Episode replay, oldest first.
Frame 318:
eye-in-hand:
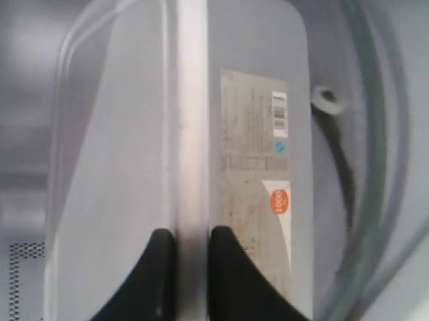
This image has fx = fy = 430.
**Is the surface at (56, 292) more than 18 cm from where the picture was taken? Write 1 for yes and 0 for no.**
1

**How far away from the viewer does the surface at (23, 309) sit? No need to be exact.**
31 cm

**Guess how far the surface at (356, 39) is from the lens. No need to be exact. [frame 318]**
18 cm

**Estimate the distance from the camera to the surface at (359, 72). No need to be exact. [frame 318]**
18 cm

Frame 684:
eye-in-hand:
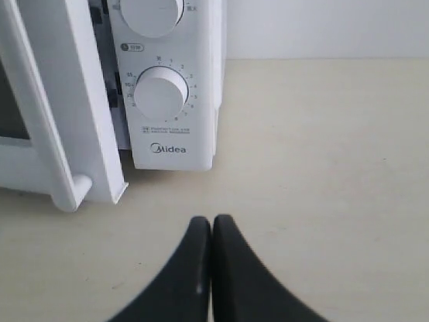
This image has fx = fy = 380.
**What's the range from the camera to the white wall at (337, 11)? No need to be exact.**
59 cm

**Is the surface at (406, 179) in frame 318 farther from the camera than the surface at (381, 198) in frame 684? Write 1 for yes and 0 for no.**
0

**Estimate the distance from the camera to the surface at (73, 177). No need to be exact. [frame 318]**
21 cm

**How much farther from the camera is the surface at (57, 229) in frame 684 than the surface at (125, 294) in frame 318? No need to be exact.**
27 cm

